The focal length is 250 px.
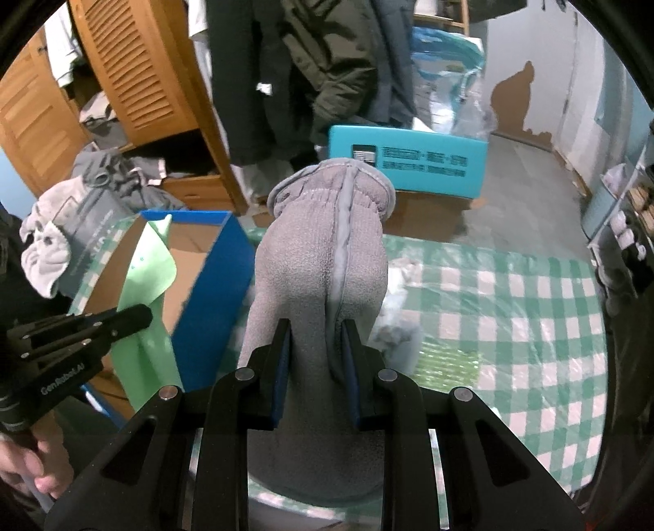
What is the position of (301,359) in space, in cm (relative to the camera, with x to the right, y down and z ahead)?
(-0.7, 4.3, 10.9)

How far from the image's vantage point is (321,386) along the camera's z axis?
4.11 inches

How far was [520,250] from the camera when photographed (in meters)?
0.73

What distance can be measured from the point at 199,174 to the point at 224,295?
82.9cm

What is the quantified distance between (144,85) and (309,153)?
606mm

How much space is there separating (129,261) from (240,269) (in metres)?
0.23

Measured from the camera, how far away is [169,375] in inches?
6.74

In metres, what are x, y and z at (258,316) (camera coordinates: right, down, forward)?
(-0.031, 0.028, 0.132)

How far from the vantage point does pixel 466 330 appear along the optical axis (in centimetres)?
29.4

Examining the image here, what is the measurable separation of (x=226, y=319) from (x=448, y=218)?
0.57 metres

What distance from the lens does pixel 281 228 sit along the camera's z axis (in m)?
0.14

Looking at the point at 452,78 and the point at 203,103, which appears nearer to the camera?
the point at 452,78

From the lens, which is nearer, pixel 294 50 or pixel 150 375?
pixel 150 375

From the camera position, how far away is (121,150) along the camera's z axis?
78.0 cm

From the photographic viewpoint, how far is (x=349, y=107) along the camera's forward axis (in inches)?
17.02

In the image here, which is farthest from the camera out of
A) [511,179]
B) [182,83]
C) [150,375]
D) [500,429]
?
[511,179]

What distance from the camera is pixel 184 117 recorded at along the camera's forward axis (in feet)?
2.02

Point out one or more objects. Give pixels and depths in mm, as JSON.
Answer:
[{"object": "green-and-white checked cloth", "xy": [511, 311], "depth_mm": 287}, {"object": "blue box", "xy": [213, 294], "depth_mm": 289}, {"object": "thick grey fleece glove", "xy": [323, 253], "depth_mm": 125}, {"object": "green cloth", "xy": [149, 262], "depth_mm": 162}]
